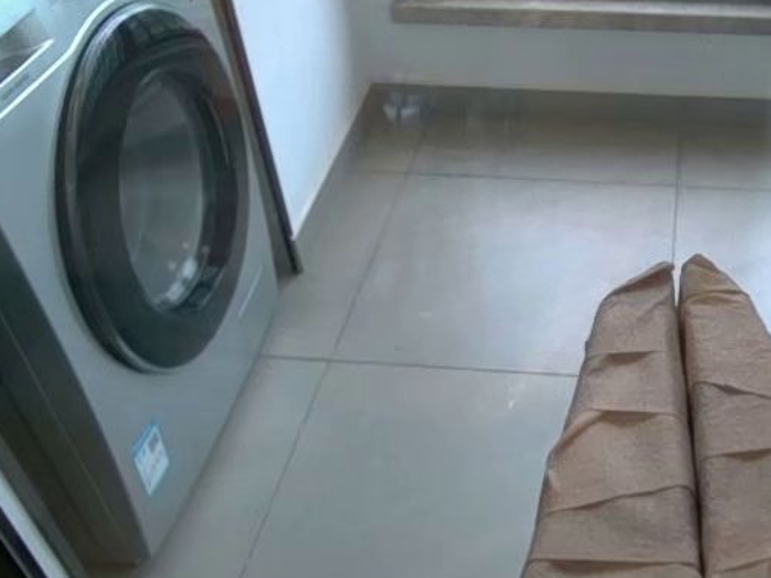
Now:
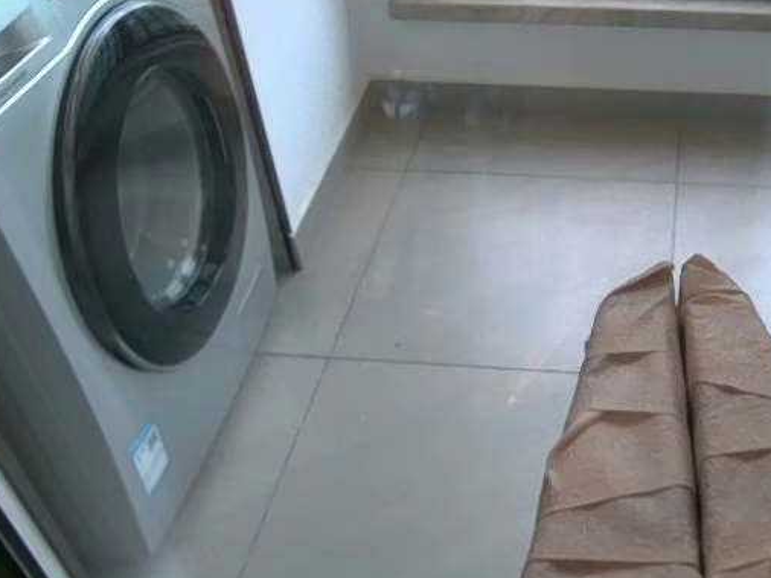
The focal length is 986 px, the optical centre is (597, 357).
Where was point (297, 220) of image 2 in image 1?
[299, 223]
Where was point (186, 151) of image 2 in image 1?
[188, 154]
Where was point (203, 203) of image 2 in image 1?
[204, 205]
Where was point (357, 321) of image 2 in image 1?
[358, 323]
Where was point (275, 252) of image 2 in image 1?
[276, 255]
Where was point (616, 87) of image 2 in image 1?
[617, 91]
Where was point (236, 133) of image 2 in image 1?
[238, 135]
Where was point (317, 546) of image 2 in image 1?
[318, 549]
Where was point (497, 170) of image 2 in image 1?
[498, 173]
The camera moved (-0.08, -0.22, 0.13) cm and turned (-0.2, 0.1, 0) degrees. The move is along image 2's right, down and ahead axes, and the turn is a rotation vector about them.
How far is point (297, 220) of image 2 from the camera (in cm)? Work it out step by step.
Same point in image 1: (299, 223)
Lens distortion: small
Corrected for the turn = (299, 223) rotated by (0.2, -0.1, 0) degrees = (297, 219)
Disparity in y = 219 - 220 = -1 px, too small to triangulate
Depth: about 163.2 cm
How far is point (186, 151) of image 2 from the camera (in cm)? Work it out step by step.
Same point in image 1: (188, 154)
Lens distortion: small
Corrected for the turn = (188, 154) rotated by (0.2, -0.1, 0) degrees = (186, 150)
Disparity in y = 150 - 151 = -1 px, too small to triangulate
Depth: about 124.4 cm
